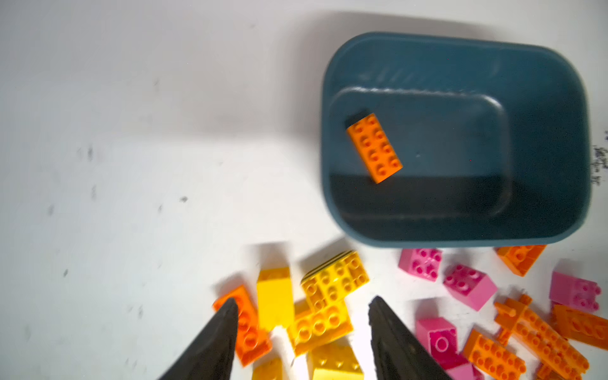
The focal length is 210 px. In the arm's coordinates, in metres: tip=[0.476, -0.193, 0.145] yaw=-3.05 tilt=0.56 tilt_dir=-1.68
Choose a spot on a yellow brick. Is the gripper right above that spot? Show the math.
Yellow brick: at (275, 294)
Where the gripper would land: (285, 247)
Error right in the picture ≈ -0.011 m
Error up in the picture ≈ -0.033 m
Picture right, in the arm's axes = (cos(yaw), sin(yaw)) = (cos(-3.05), sin(-3.05)) = (-0.996, -0.091)
Picture up, in the arm's axes = (-sin(yaw), cos(yaw)) = (0.091, -0.996)
Move = error right * picture right + error up * picture up = -0.011 * (-0.996, -0.091) + (-0.033) * (0.091, -0.996) = (0.008, 0.034) m
New position = tip + move = (0.476, -0.193) + (0.008, 0.034) = (0.484, -0.159) m
Distance to move = sqrt(0.008^2 + 0.034^2) = 0.035 m
Lined up (within 0.02 m)? 0.035 >= 0.02, so no
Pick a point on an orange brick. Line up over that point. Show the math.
Orange brick: at (484, 352)
Where the gripper would land: (285, 247)
Error right in the picture ≈ 0.213 m
Error up in the picture ≈ -0.109 m
Picture right, in the arm's axes = (cos(yaw), sin(yaw)) = (cos(-3.05), sin(-3.05)) = (-0.996, -0.091)
Picture up, in the arm's axes = (-sin(yaw), cos(yaw)) = (0.091, -0.996)
Move = error right * picture right + error up * picture up = 0.213 * (-0.996, -0.091) + (-0.109) * (0.091, -0.996) = (-0.222, 0.089) m
New position = tip + move = (0.476, -0.193) + (-0.222, 0.089) = (0.254, -0.104) m
Distance to move = sqrt((-0.222)^2 + 0.089^2) = 0.239 m
Lined up to begin with (within 0.02 m)? 0.239 >= 0.02, so no
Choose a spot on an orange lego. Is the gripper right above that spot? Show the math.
Orange lego: at (378, 156)
Where the gripper would land: (285, 247)
Error right in the picture ≈ 0.095 m
Error up in the picture ≈ 0.088 m
Picture right, in the arm's axes = (cos(yaw), sin(yaw)) = (cos(-3.05), sin(-3.05)) = (-0.996, -0.091)
Picture up, in the arm's axes = (-sin(yaw), cos(yaw)) = (0.091, -0.996)
Move = error right * picture right + error up * picture up = 0.095 * (-0.996, -0.091) + 0.088 * (0.091, -0.996) = (-0.087, -0.096) m
New position = tip + move = (0.476, -0.193) + (-0.087, -0.096) = (0.389, -0.289) m
Distance to move = sqrt((-0.087)^2 + (-0.096)^2) = 0.130 m
Lined up (within 0.02 m)? 0.130 >= 0.02, so no
